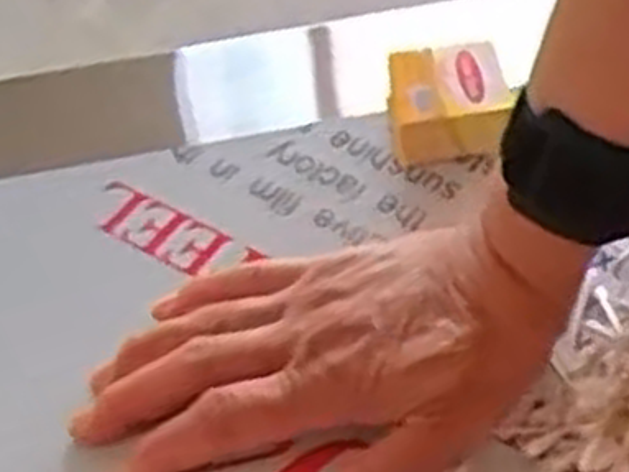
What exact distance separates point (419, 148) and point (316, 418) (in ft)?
0.42

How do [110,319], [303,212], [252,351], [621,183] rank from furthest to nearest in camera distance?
1. [110,319]
2. [303,212]
3. [252,351]
4. [621,183]

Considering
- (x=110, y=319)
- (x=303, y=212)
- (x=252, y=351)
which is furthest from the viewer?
(x=110, y=319)

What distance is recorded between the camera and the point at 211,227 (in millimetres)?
484

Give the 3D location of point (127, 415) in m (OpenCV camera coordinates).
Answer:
(-0.062, 0.060, 0.426)

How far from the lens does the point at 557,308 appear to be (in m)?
0.40

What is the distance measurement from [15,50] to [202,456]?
919 millimetres

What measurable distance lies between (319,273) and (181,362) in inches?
2.21

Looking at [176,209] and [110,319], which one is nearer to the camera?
[176,209]

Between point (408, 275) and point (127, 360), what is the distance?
101 mm

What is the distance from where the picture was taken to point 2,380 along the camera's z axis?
1.814ft

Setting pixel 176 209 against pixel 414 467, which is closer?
pixel 414 467

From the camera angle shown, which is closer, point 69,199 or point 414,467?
point 414,467

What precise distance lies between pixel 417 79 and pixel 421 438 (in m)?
0.16

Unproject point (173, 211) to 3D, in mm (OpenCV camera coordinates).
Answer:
(-54, -10, 491)

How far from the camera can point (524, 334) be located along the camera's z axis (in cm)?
39.7

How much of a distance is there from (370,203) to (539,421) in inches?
4.54

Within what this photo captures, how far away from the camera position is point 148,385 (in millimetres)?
425

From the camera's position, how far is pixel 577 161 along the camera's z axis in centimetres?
37.5

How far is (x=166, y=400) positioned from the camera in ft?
1.38

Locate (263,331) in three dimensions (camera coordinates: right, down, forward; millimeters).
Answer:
(-17, 32, 427)

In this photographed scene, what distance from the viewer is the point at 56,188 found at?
511mm

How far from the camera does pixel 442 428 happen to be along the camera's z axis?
0.40m
